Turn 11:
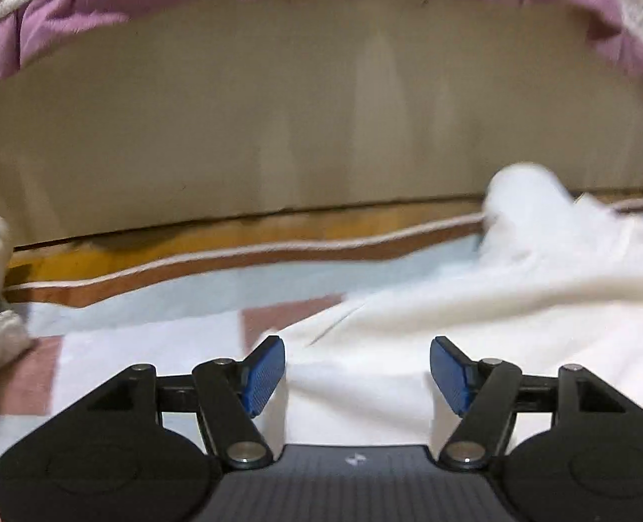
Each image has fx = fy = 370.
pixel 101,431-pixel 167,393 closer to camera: Pixel 101,431
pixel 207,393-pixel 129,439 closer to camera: Pixel 129,439
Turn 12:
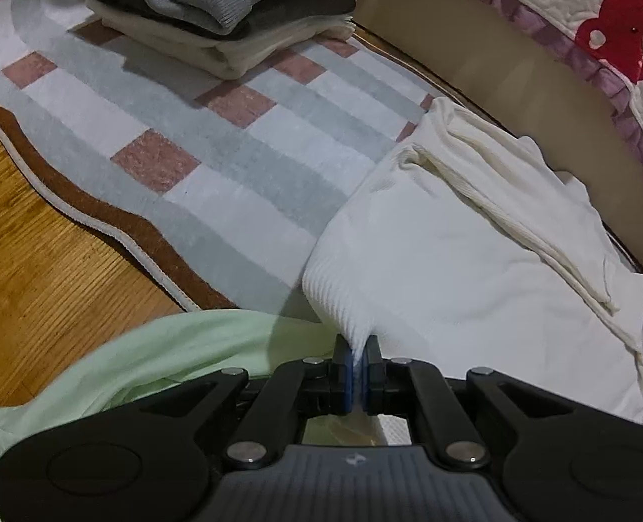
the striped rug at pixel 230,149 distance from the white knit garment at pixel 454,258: 9 in
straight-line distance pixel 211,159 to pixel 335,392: 10 in
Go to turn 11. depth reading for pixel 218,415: 3 in
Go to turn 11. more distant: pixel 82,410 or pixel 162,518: Pixel 82,410
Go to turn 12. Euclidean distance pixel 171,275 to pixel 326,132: 9 in
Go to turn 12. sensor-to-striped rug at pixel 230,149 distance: 13 in
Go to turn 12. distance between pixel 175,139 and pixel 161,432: 12 in
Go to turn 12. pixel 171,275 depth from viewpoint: 10 in
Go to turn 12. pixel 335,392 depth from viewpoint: 4 in
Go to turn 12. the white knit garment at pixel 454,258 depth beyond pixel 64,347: 6 in
